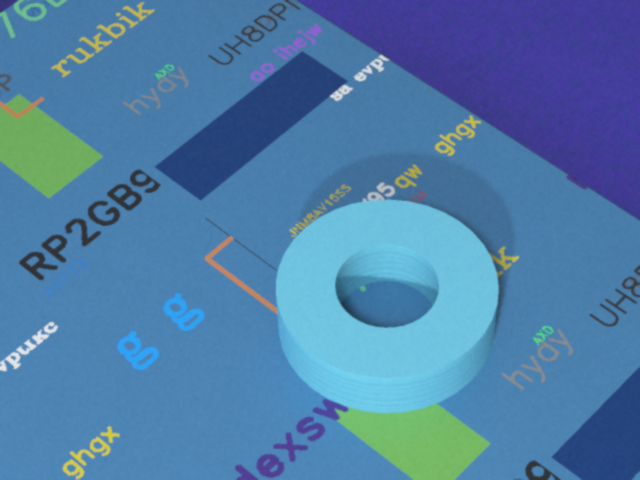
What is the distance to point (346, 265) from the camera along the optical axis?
55.7cm

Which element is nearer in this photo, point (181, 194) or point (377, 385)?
point (377, 385)

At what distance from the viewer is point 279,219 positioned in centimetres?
59.0

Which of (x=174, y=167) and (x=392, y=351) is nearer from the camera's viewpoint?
(x=392, y=351)

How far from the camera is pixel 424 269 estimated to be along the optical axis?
559mm

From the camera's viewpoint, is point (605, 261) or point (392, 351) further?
point (605, 261)

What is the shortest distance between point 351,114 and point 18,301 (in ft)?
0.438

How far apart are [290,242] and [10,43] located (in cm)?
13.8

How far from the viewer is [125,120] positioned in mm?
618

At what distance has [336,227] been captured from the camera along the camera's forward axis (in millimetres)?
563

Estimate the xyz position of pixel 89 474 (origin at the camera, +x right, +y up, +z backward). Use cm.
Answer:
(-6.9, -7.0, -53.0)

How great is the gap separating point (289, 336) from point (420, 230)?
0.056 m

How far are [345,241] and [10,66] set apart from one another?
0.154m

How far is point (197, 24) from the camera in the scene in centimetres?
64.7

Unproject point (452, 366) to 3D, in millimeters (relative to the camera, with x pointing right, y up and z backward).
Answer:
(40, -38, -532)

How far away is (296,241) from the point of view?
0.559 meters

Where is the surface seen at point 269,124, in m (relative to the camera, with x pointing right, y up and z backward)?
(-0.017, 0.040, -0.616)

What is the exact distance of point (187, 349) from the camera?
0.558 m

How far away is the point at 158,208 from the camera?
59.4 centimetres

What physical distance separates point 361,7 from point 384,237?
132.0 centimetres

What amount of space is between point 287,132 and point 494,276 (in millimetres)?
103
